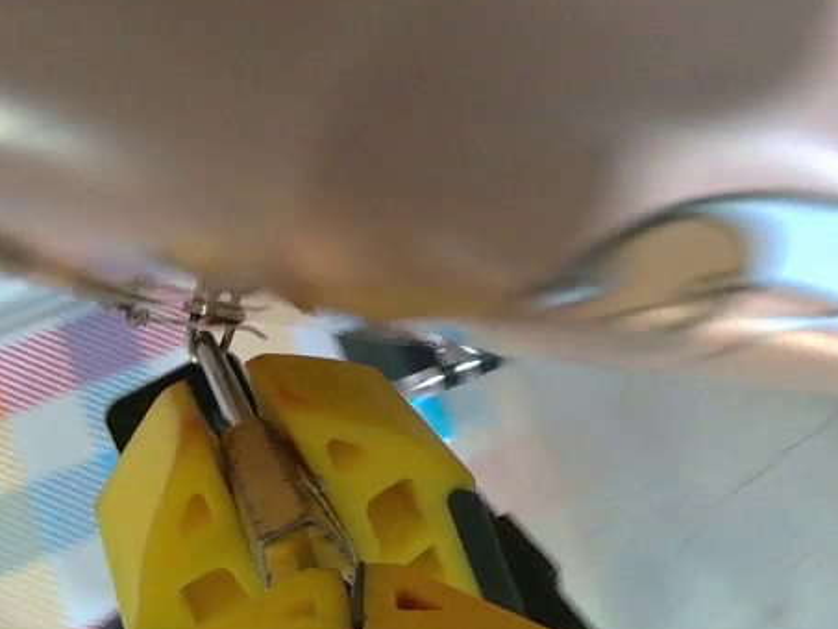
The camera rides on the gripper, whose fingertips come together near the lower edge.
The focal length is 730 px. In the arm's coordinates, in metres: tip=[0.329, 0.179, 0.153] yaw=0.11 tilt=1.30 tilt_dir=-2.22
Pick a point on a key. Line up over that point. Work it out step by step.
Key: at (274, 494)
Where the gripper would land: right of the picture
Error right in the picture ≈ -0.017 m
Error up in the picture ≈ 0.002 m
Picture right, in the arm's axes = (cos(yaw), sin(yaw)) = (cos(0.11), sin(0.11)) = (0.994, 0.110)
Picture up, in the arm's axes = (-sin(yaw), cos(yaw)) = (-0.110, 0.994)
Move = error right × picture right + error up × picture up = -0.017 × (0.994, 0.110) + 0.002 × (-0.110, 0.994) = (-0.017, 0.000) m
Goal = tip + move = (0.329, 0.179) + (-0.017, 0.000) = (0.312, 0.179) m
Distance to move = √((-0.017)² + 0.000²) = 0.017 m
Lined up before the move (within 0.02 m)? 0.017 < 0.02, so yes
